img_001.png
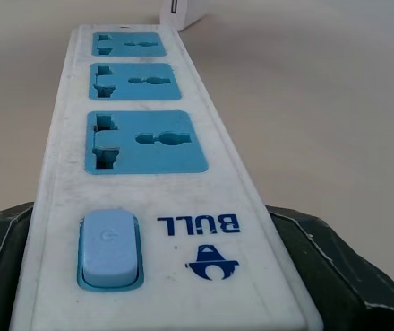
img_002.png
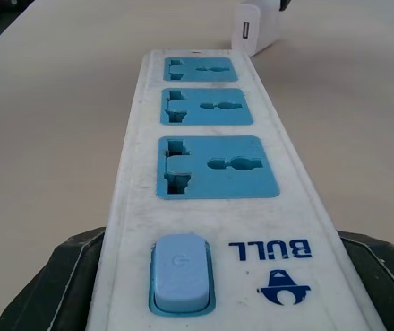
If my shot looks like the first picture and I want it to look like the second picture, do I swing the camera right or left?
Left.

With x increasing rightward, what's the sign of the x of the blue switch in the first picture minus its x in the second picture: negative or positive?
Negative.

